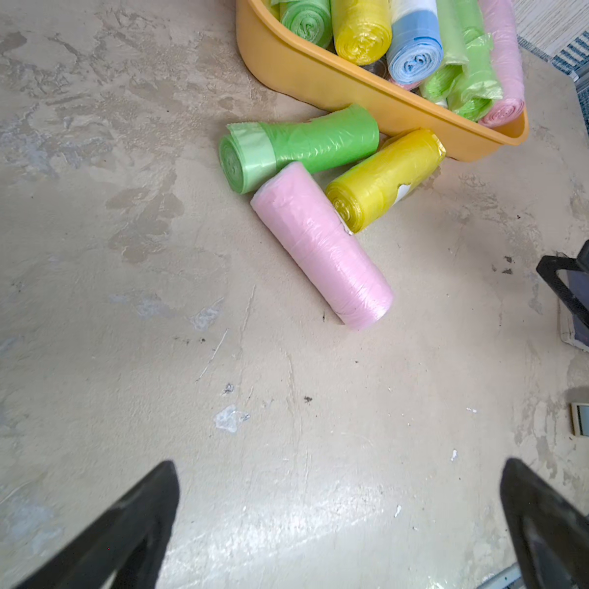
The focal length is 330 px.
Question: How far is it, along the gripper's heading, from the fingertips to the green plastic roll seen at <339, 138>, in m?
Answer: 0.250 m ahead.

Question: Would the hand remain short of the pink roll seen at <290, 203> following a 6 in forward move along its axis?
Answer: yes

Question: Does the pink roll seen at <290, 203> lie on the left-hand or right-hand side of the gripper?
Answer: left

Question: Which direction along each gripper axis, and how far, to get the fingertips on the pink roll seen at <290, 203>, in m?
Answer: The hand-frame displacement from the fingertips to the pink roll seen at <290, 203> is 0.038 m to the left, 0.028 m up and 0.185 m forward.

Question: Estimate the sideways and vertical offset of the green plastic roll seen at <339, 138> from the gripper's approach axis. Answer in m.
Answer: Move the gripper 0.002 m to the left and 0.066 m up.

